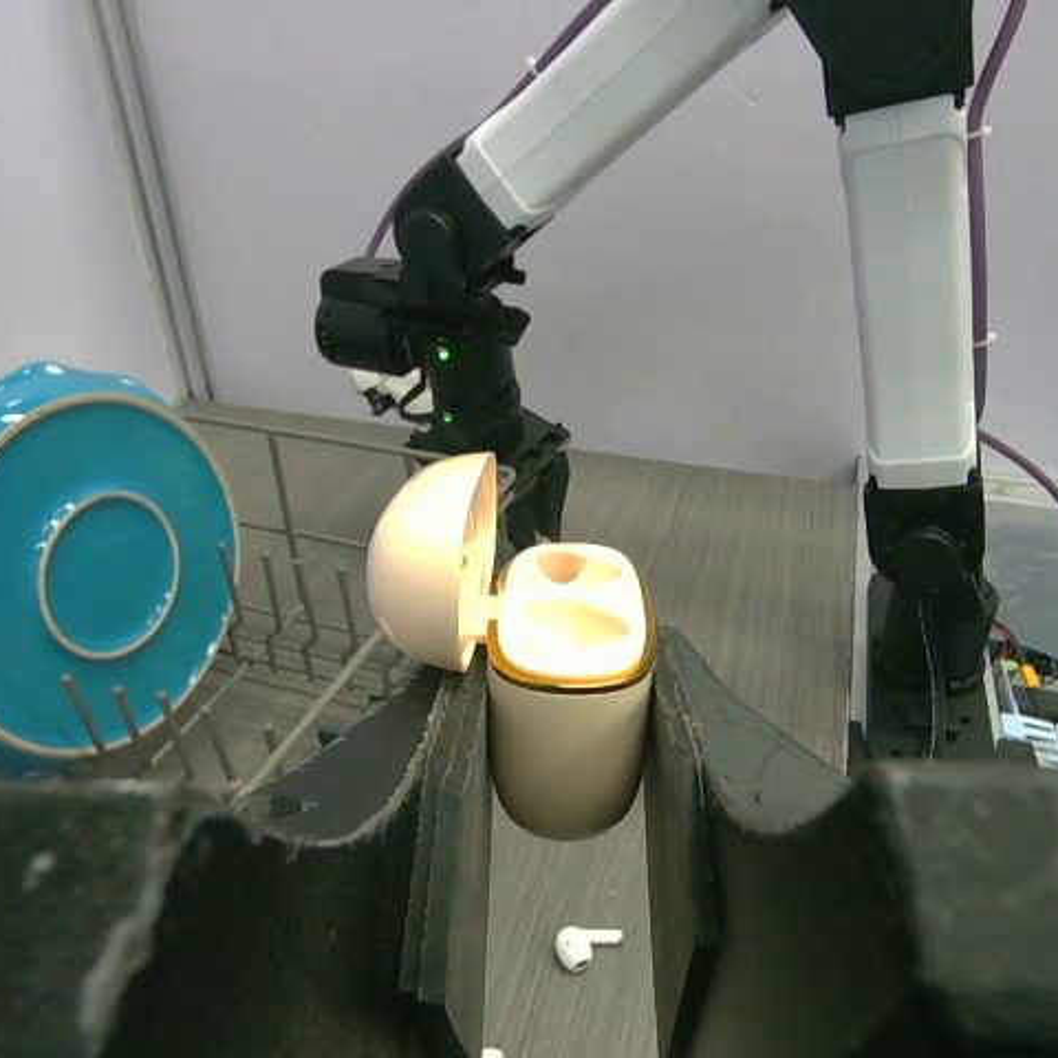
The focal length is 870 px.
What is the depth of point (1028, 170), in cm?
66.3
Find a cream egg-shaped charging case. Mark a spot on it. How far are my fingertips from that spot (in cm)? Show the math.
Where the fingertips would meet: at (569, 639), depth ≈ 14.9 cm
Cream egg-shaped charging case: at (565, 622), depth ≈ 11.6 cm
Ahead = object depth − fingertip depth = 11.6 − 14.9 = -3.3 cm
Right of the fingertips ≈ 0.0 cm
Down from the fingertips ≈ -0.6 cm
Total distance = √(ahead² + right² + down²) = √((-3.3)² + 0.0² + (-0.6)²) = 3.4 cm
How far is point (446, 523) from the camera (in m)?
0.107
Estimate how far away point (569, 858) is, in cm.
43.5
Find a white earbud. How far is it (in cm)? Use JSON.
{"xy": [574, 942], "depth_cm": 38.9}
